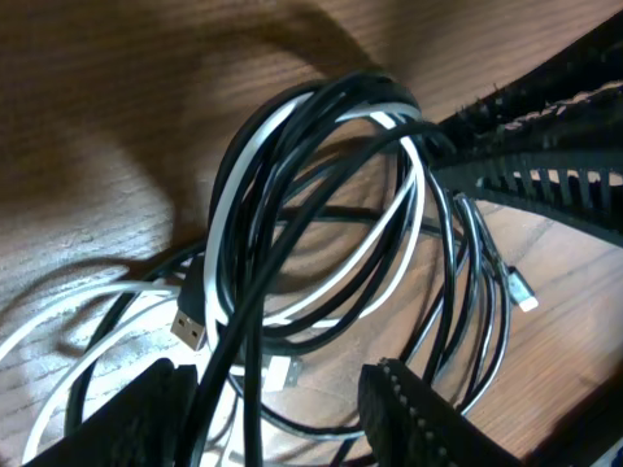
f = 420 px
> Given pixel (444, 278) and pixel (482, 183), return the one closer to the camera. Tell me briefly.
It looks like pixel (482, 183) is nearer.
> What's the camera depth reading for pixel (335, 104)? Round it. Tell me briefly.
12 centimetres, roughly.
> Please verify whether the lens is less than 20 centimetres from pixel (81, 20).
yes
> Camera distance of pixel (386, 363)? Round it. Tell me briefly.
9 centimetres from the camera.
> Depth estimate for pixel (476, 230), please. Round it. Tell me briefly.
About 21 centimetres from the camera.
